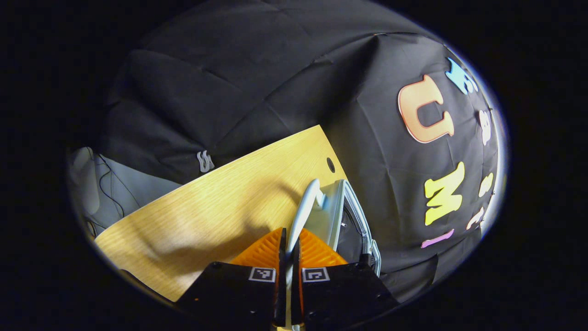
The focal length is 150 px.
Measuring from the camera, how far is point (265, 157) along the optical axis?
20.1cm

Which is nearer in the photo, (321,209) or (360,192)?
(321,209)

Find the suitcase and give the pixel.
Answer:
(328, 212)

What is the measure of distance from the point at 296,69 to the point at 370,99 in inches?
11.73

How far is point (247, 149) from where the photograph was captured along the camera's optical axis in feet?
2.220

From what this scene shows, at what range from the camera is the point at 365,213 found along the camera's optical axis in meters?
0.641

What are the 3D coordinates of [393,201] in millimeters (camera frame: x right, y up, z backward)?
(471, -174, -558)

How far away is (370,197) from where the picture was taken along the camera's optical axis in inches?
23.47

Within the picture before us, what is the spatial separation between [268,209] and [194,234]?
0.307 ft

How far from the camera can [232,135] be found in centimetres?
61.6

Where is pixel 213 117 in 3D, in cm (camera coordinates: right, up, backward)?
(-32.8, 24.0, -50.7)

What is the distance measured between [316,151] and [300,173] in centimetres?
15.1

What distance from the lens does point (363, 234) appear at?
11.21 inches

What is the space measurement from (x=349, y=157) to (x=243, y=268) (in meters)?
0.569

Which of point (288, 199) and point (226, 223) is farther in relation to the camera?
point (288, 199)

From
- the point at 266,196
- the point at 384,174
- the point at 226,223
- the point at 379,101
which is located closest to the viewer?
the point at 226,223

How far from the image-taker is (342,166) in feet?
1.928

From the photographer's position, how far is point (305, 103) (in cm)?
52.2
